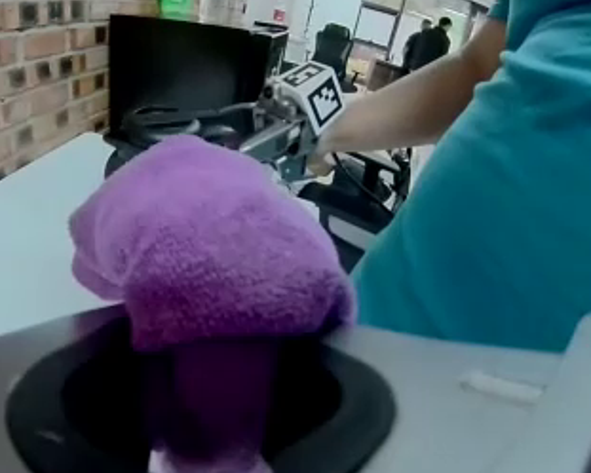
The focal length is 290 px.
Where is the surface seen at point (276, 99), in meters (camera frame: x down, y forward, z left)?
(-0.178, 0.355, 0.017)

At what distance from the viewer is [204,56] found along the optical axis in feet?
1.609

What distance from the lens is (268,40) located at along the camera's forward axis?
0.476m

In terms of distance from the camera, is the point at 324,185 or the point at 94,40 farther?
the point at 324,185

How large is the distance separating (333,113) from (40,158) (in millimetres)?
578

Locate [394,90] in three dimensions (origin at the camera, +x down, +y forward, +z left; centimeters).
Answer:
(-20.6, 41.2, -16.0)

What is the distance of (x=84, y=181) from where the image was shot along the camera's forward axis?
439 mm

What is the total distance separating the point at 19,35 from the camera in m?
0.242

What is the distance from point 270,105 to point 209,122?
88 mm

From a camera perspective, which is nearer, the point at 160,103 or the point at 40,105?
the point at 40,105

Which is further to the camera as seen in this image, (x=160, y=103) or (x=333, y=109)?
(x=160, y=103)

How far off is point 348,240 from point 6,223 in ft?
2.275

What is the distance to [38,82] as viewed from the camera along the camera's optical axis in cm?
33.4

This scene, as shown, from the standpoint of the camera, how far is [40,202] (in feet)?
1.186

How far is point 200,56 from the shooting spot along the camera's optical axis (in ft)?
1.608

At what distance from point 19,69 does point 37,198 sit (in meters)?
0.247

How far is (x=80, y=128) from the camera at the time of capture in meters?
0.515

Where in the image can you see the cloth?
[206,247]
